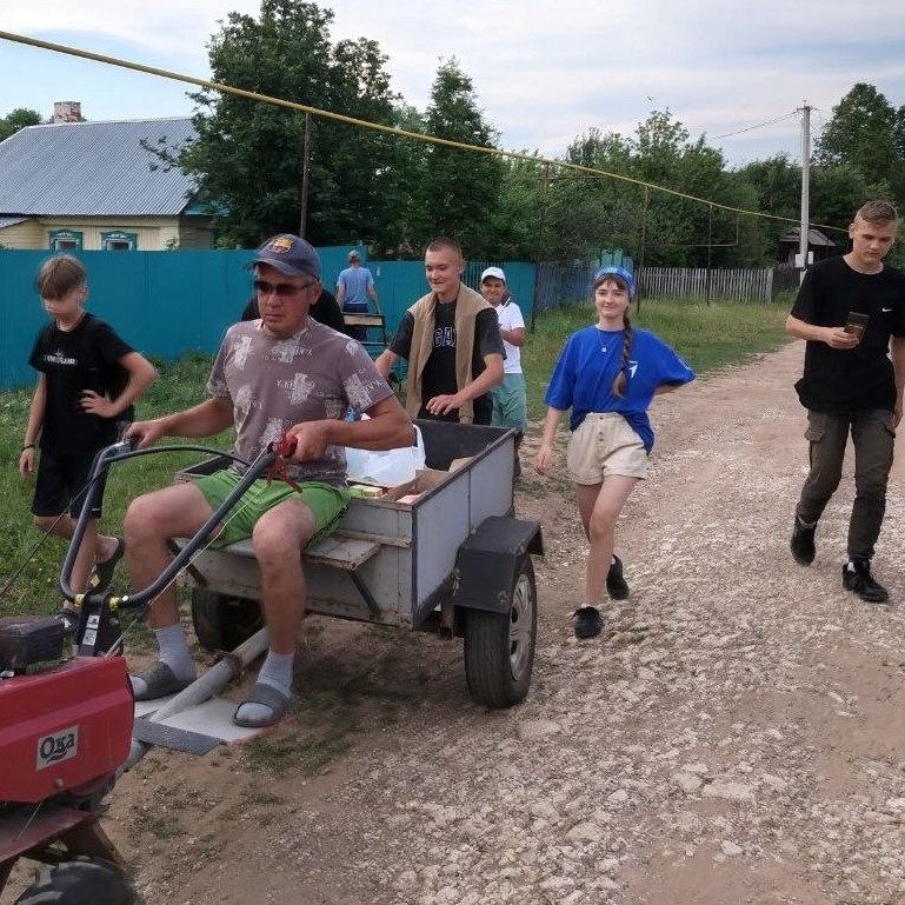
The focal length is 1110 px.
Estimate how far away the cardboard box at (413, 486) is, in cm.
548.0
